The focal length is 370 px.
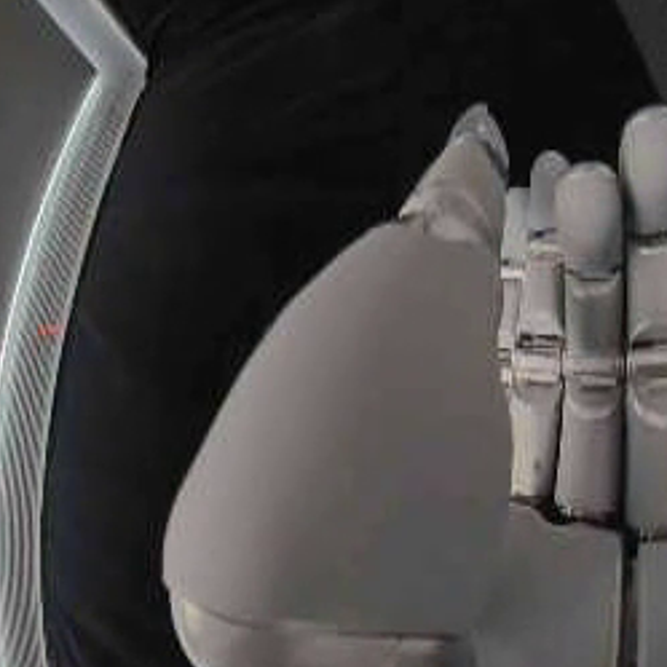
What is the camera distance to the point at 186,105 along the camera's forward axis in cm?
127.8

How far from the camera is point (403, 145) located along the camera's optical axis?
2.444 ft

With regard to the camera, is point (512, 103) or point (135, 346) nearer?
point (512, 103)

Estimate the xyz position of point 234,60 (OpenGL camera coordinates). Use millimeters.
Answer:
(-403, 777, -1197)

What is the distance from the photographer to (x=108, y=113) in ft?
4.844

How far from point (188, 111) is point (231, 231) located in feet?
2.010

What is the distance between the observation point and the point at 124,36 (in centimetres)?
146.4

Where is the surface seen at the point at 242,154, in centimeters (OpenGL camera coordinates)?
(-27.6, 40.2, -100.8)

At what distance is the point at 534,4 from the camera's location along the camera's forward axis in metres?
0.650

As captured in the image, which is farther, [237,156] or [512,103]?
[237,156]

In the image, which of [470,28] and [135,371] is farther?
[135,371]

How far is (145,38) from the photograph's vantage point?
58.21 inches

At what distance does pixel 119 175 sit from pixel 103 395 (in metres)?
0.795

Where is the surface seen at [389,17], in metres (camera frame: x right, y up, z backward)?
(0.124, 0.708, -0.869)

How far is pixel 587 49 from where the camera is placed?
53.6 cm

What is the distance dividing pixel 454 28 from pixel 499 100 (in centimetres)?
24.9

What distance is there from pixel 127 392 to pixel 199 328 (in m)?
0.331

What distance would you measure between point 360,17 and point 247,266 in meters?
0.669

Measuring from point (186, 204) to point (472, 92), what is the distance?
2.832 feet

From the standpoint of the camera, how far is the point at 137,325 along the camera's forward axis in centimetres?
106.9

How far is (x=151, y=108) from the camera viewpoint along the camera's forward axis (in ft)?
4.785
